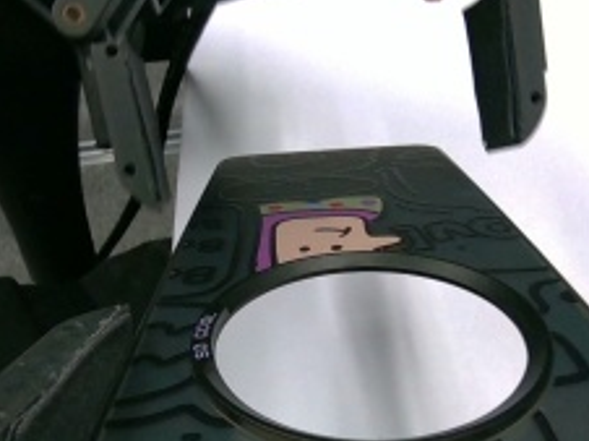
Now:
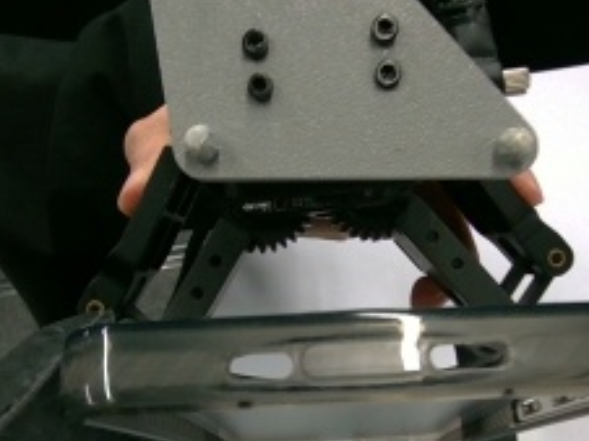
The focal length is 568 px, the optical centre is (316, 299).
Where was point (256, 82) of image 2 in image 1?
out of view
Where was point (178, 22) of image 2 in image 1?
moved
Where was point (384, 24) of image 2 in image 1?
moved
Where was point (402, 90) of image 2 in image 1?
out of view
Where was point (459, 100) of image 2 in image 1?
out of view
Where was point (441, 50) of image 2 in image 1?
out of view
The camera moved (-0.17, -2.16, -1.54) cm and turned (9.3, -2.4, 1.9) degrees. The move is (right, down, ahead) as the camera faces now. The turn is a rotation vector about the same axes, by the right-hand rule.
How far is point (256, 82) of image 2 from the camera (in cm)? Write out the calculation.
In image 1: out of view, so can't triangulate
Depth by eye ≈ 9.9 cm
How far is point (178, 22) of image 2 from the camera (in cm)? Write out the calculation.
In image 1: it moved, so can't triangulate
Depth by eye ≈ 9.8 cm
